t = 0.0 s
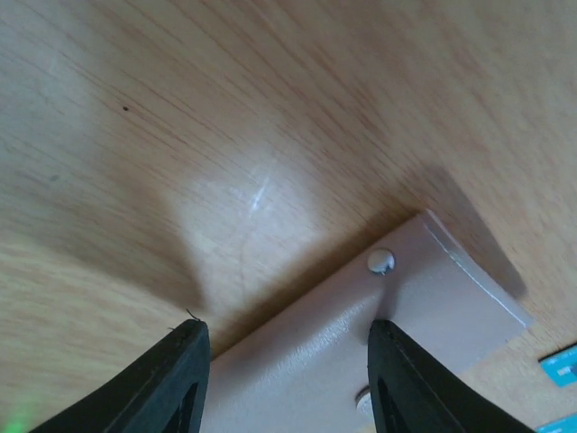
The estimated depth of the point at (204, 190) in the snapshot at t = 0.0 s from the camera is 8 cm.
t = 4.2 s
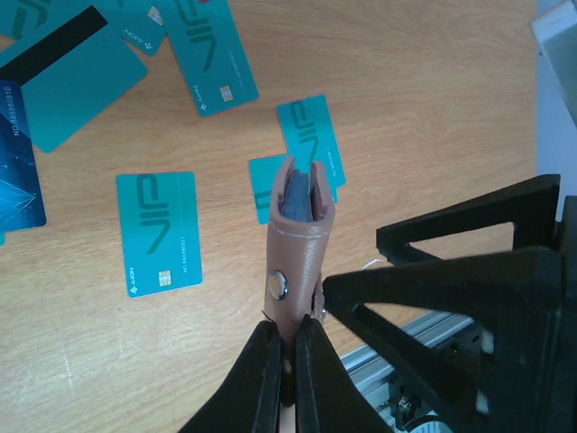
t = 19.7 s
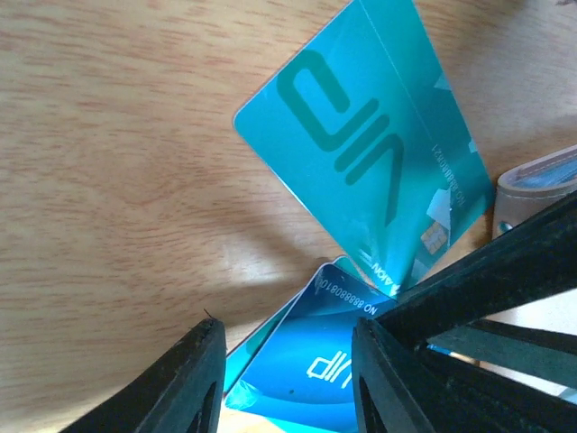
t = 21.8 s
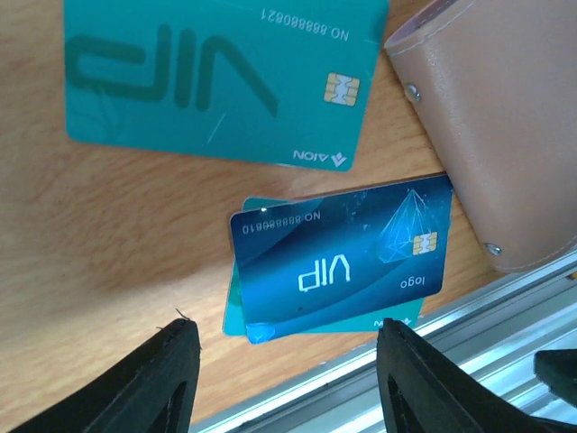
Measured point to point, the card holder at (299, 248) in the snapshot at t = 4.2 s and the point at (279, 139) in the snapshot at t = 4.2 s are 23 cm apart.
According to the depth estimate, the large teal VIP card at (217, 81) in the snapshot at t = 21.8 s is 10 cm from the camera.
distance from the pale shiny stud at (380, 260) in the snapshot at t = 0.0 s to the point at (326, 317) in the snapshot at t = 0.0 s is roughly 2 cm
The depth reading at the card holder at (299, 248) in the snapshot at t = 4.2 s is 8 cm.
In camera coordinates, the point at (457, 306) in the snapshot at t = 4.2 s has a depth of 9 cm.
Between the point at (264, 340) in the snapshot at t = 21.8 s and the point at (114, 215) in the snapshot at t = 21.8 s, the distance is 7 cm.
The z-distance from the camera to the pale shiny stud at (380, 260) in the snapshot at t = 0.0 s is 9 cm.
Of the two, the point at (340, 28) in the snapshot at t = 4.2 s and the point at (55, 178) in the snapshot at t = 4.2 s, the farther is the point at (340, 28) in the snapshot at t = 4.2 s.
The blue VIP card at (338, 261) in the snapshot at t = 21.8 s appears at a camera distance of 13 cm.
